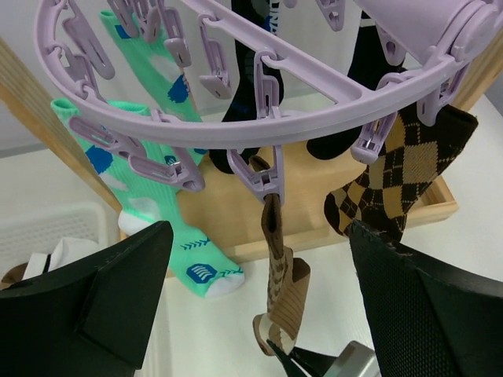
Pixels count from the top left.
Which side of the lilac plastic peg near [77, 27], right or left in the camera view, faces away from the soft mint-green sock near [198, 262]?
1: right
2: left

2

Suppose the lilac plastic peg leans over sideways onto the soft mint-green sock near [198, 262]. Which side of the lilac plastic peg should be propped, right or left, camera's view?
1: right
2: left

1

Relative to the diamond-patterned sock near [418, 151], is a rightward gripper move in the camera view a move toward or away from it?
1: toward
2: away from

1

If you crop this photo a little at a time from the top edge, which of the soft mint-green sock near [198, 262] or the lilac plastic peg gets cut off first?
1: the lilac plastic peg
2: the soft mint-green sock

1

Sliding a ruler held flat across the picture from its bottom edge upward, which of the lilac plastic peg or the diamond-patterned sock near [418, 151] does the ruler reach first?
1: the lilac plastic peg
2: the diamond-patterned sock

2

